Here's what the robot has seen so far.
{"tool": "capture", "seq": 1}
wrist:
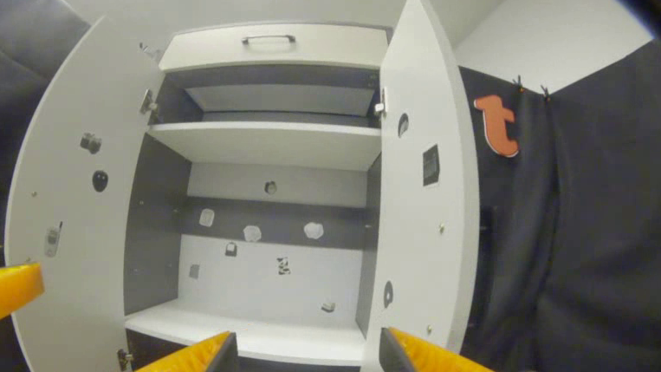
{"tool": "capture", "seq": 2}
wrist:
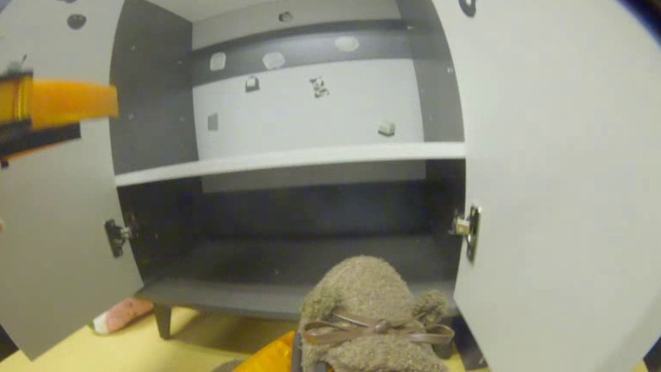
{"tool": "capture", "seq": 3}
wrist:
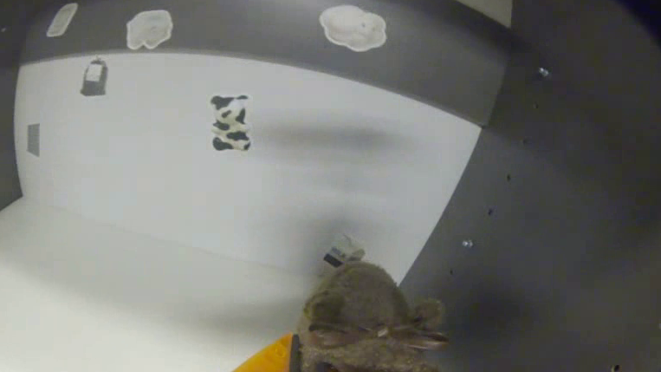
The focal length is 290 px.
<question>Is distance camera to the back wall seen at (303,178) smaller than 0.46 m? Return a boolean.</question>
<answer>true</answer>
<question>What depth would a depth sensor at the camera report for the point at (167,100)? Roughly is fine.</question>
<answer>0.19 m</answer>
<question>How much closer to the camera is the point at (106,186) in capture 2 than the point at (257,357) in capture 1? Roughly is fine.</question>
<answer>0.07 m</answer>
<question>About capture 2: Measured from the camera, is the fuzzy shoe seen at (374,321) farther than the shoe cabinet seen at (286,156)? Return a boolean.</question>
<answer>false</answer>
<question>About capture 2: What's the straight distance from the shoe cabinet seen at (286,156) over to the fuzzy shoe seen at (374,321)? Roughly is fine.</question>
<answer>0.21 m</answer>
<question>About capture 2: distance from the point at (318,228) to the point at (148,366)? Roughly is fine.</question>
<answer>0.45 m</answer>
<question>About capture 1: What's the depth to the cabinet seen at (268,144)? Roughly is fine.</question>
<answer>0.58 m</answer>
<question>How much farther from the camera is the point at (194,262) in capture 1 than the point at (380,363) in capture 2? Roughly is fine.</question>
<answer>0.58 m</answer>
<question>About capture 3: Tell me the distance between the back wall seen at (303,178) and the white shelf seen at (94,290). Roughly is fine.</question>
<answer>0.22 m</answer>
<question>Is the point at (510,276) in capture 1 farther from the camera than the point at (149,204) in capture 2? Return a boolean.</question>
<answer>true</answer>
